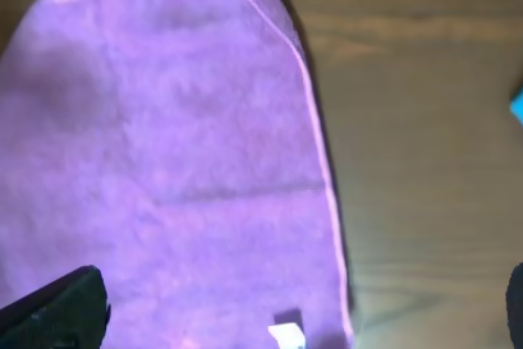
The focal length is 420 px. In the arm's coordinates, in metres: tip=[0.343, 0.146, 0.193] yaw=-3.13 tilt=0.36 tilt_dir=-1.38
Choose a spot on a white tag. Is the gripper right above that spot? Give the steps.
White tag: pixel (288, 334)
Going straight down, the gripper lands at: (320, 172)
Error right in the image ≈ -0.023 m
Error up in the image ≈ -0.125 m
Image right, in the arm's axes = (cos(yaw), sin(yaw)) = (cos(-3.13), sin(-3.13)) = (-1.000, -0.012)
Image up, in the arm's axes = (-sin(yaw), cos(yaw)) = (0.012, -1.000)
Move = error right × image right + error up × image up = -0.023 × (-1.000, -0.012) + (-0.125) × (0.012, -1.000) = (0.021, 0.125) m
New position = tip + move = (0.343, 0.146) + (0.021, 0.125) = (0.364, 0.271) m
Length of the move = √(0.021² + 0.125²) = 0.127 m
Lined up (within 0.02 m)? 0.127 ≥ 0.02, so no
